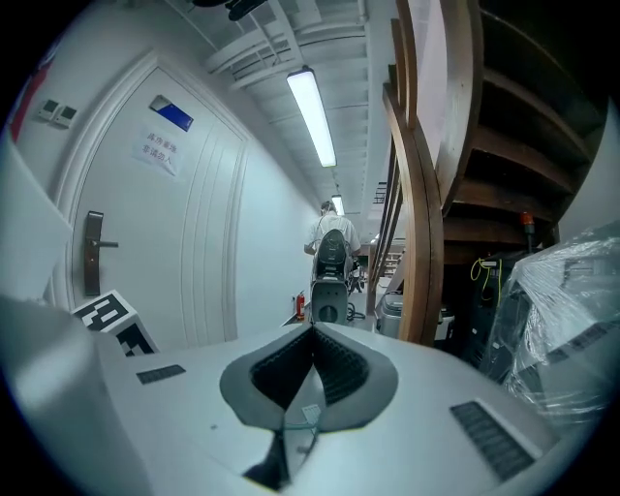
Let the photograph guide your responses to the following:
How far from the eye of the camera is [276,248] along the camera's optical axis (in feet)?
6.422

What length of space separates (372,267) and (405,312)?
87.34 inches

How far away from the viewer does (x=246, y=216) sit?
4.496 feet

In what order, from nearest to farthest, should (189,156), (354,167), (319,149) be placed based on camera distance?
1. (189,156)
2. (319,149)
3. (354,167)

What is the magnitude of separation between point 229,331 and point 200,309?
1.266ft

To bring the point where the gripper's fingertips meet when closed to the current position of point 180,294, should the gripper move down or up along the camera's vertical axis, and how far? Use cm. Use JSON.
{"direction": "down", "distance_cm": 24.9}

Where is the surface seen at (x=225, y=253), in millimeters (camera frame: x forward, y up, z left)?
(1127, -37, 742)

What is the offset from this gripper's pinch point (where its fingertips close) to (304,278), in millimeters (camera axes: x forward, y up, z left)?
(3014, -589, 171)

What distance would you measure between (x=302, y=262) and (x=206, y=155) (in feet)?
7.921

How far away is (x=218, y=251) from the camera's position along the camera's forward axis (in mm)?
1058

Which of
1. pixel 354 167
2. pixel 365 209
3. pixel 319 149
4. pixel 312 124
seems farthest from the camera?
pixel 365 209

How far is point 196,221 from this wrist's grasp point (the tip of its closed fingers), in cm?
113.5

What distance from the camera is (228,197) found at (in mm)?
1122

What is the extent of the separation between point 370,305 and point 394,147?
112.06 inches

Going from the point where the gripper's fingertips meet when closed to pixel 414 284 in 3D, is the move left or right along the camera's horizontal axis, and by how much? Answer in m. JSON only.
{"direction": "right", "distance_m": 0.544}

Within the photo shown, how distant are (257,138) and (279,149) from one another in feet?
1.792

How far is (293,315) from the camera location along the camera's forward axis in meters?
2.541

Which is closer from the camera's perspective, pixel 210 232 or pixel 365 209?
pixel 210 232

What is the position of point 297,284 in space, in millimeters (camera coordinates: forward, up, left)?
(2763, -685, 289)

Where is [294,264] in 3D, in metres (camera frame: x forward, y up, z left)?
(2.587, -0.288, 0.320)

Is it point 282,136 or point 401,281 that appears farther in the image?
point 282,136

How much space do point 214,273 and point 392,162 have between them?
193.2 centimetres

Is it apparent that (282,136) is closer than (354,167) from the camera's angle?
Yes

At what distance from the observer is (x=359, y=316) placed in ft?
9.258

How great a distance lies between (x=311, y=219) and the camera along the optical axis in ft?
11.338

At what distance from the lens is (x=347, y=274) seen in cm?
139.2

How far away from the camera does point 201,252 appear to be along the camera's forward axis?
914mm
